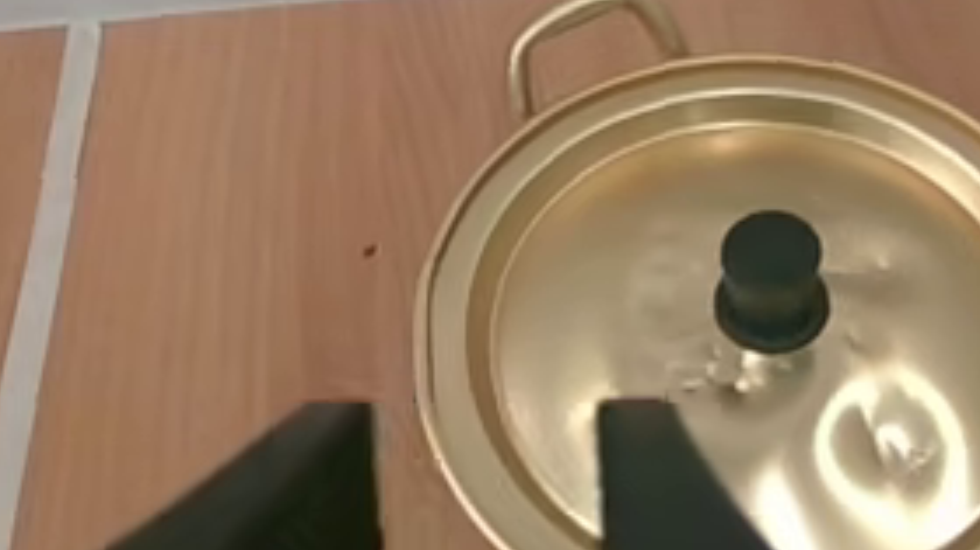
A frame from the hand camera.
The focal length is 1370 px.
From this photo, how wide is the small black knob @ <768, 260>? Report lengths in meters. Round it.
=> Looks like 0.02 meters.
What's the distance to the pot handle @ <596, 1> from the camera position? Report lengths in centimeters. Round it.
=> Maybe 38 centimeters.
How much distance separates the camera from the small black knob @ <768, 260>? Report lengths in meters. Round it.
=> It's roughly 0.31 meters from the lens.
